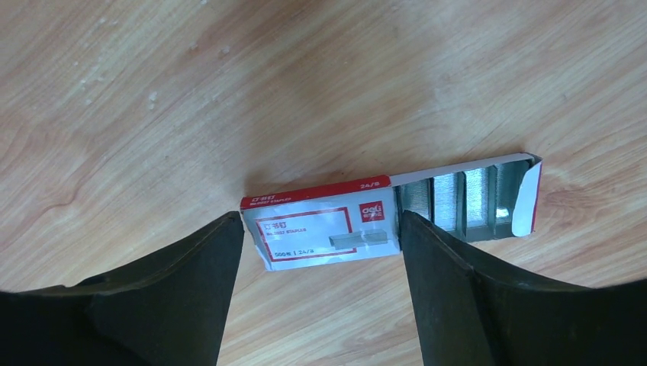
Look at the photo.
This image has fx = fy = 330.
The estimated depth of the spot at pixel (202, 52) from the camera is 12.3 centimeters.
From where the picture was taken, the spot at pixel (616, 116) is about 12.9 centimeters away.
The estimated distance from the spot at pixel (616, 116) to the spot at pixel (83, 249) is 26.0 centimeters.
